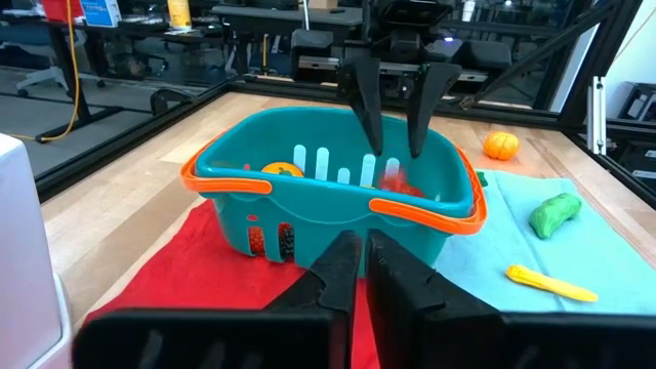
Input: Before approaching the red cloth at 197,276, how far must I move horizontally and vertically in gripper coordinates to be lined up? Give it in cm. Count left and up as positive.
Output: [+12.3, -10.9]
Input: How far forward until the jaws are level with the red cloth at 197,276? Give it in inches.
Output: 5.5
